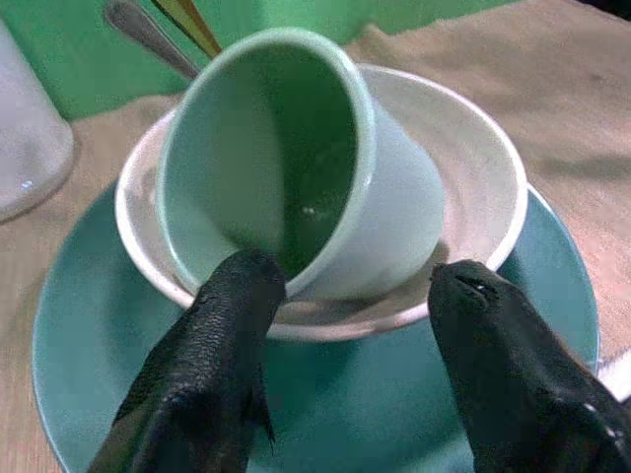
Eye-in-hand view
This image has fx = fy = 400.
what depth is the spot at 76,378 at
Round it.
Approximately 15 centimetres.
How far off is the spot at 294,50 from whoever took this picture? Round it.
Approximately 11 centimetres.
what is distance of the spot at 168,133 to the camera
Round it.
Approximately 13 centimetres.
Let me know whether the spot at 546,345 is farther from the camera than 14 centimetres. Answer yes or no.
No.
